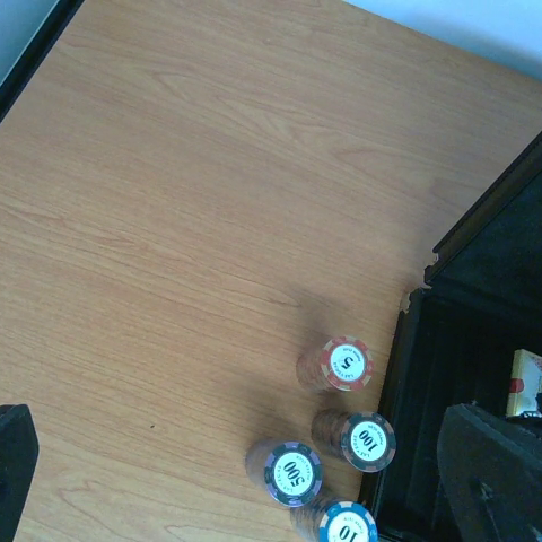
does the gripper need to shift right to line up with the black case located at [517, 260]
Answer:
yes
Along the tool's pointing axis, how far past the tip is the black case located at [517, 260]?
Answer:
~0.244 meters
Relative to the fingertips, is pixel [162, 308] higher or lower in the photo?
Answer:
higher
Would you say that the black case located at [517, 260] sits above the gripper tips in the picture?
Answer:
yes
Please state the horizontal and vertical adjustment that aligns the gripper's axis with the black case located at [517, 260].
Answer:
right 0.220 meters / down 0.063 meters
